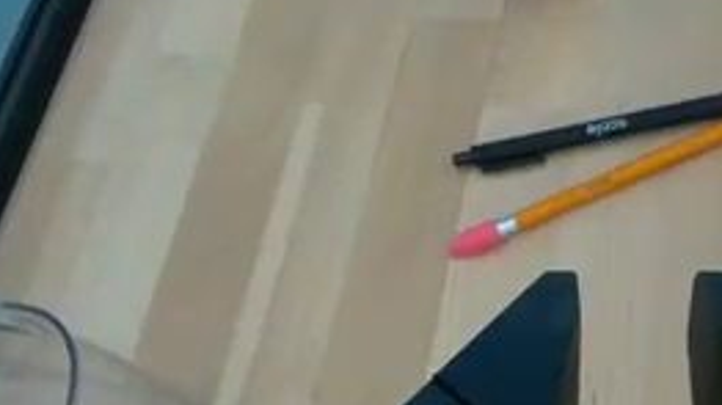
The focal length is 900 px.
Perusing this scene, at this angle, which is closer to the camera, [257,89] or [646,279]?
[646,279]

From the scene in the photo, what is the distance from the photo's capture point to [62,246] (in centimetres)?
48.5

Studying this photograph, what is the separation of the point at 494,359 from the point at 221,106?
0.419 metres

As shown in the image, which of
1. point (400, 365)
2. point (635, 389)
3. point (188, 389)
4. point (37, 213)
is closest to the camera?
point (635, 389)

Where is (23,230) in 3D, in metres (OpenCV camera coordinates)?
(-0.166, 0.013, 0.497)

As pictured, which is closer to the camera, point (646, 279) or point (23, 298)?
point (646, 279)

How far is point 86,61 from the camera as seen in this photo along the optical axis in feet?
1.732

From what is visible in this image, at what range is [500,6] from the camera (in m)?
0.449

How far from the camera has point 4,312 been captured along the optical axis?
413mm

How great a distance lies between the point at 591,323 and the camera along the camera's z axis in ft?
1.224

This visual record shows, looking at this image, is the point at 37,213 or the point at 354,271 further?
the point at 37,213

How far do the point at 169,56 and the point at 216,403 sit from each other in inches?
7.62

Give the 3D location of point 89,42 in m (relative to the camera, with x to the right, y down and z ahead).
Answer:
(-0.146, -0.089, 0.533)

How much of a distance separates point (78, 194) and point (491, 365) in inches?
17.45

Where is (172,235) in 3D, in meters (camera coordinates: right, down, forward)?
(-0.088, 0.016, 0.465)

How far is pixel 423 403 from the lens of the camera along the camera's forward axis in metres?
0.072

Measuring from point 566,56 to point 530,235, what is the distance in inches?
3.68

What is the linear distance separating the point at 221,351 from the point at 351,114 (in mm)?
128

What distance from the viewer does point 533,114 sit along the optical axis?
16.52 inches

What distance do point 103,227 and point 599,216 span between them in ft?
0.814

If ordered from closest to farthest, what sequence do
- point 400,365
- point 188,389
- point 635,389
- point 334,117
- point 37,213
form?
point 635,389
point 400,365
point 188,389
point 334,117
point 37,213

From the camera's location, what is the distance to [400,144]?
43.9 centimetres

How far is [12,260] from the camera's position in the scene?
493 mm
